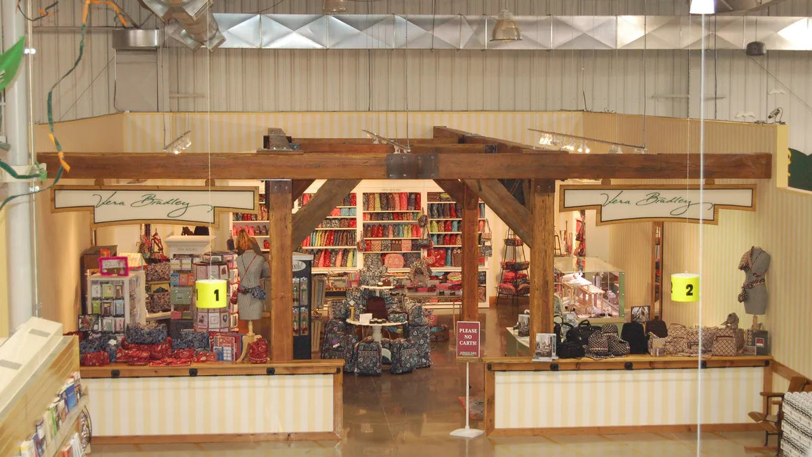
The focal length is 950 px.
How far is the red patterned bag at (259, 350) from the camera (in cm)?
982.8
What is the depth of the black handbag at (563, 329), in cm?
1029.7
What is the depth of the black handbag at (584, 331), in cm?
1010.2
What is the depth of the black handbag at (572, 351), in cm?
991.4
